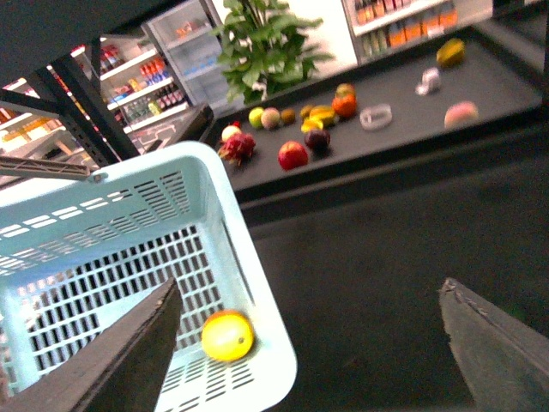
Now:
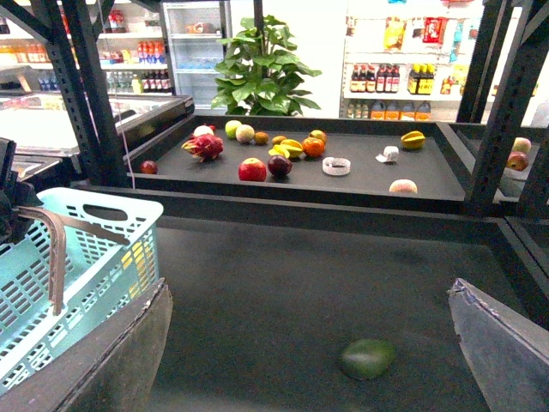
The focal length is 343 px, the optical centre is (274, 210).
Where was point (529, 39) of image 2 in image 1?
out of view
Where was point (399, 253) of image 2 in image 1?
[483, 192]
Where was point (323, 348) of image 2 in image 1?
[436, 328]
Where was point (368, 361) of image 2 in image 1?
hidden
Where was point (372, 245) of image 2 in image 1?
[448, 193]
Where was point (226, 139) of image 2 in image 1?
[254, 131]
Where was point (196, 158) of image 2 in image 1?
[233, 162]
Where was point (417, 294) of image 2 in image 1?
[522, 235]
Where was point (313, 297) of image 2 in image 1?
[405, 273]
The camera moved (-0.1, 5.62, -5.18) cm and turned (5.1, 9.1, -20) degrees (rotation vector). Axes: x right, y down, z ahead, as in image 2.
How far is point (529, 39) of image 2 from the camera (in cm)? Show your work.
In image 1: out of view, so can't triangulate
Depth by eye ≈ 63.7 cm
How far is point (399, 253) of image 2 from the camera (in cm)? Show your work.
In image 1: (483, 192)
Lens distortion: small
Without the rotation = (483, 192) rotated by (-5.1, -9.1, 20) degrees = (406, 281)
Parallax in y = 281 − 253 = 28 px
Pixels from centre = 281 − 210 = 71 px
Depth = (focal length × move down − pixels from centre × move ahead) ÷ parallax = (343 × 5.62 − 71 × (-5.18)) ÷ 28 = (1927.66 − (-367.78)) ÷ 28 = 2295.44 ÷ 28 = 82.0 cm
